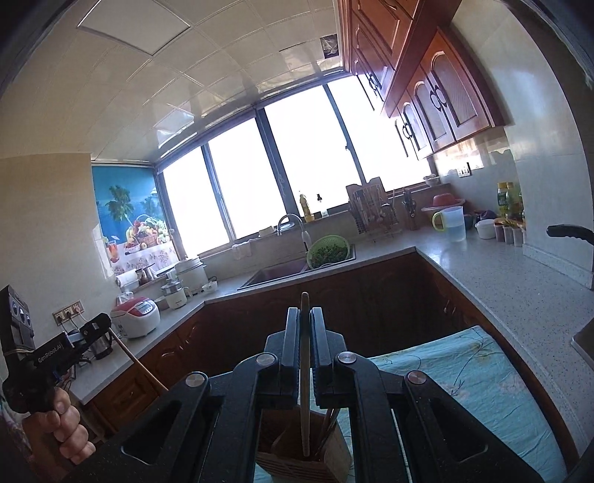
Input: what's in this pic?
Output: A wrist-camera view of a kitchen with a long countertop, wooden cabinets and a row of bright windows, with gripper fingers around an upright wooden stick in the foreground.
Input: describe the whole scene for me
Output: It's a kitchen with a pale speckled counter running around the walls, dark reddish wooden cabinets, and a sink with a green basket under large bright windows. Black gripper fingers hold a thin wooden stick above a container near a blue patterned cloth, and a hand at the left holds another device with a stick. Small appliances sit on the left side of the counter, with a pitcher and bottles on the right.
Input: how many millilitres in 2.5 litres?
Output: 2.5 litres is 2,500 millilitres.
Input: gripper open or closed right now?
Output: Nearly closed, around a stick
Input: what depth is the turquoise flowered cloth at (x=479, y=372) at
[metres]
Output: ~0.30 m
